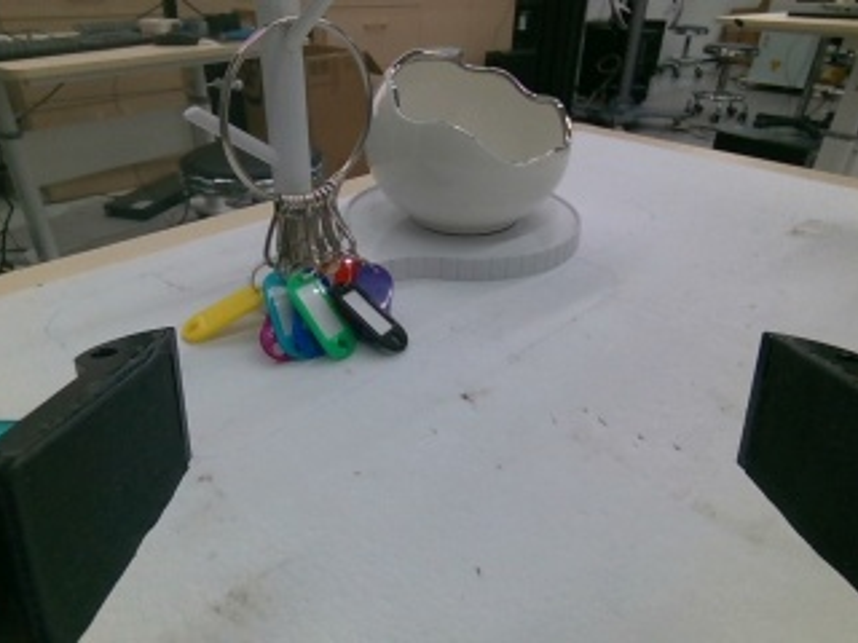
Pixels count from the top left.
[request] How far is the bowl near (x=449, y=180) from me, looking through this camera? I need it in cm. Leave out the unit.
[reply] 34.1
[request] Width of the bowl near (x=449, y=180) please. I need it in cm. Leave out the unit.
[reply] 12.1
